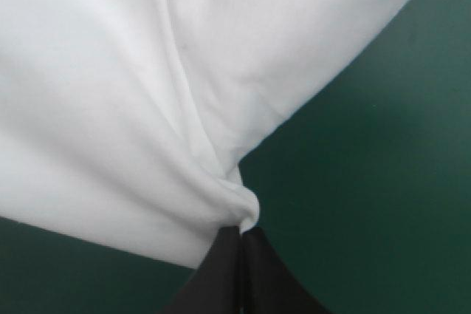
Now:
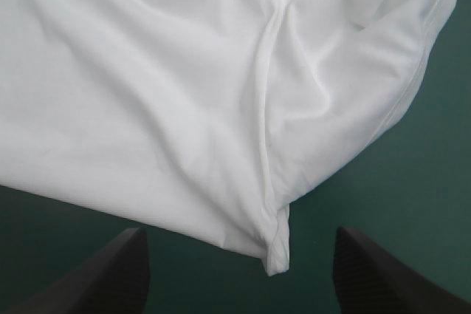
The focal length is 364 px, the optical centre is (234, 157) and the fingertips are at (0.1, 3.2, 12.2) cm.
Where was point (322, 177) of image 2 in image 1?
[306, 95]
